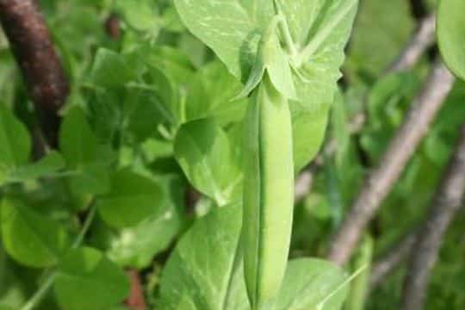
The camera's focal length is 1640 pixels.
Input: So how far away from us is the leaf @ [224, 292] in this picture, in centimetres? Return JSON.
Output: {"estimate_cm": 55.8}
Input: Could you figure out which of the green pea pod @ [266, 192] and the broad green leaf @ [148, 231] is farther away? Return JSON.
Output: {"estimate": "broad green leaf"}
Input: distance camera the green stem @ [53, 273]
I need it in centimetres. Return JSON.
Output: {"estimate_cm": 61.3}
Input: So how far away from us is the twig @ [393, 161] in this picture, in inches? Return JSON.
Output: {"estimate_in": 29.6}
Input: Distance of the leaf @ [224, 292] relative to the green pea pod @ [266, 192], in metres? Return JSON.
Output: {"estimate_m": 0.089}
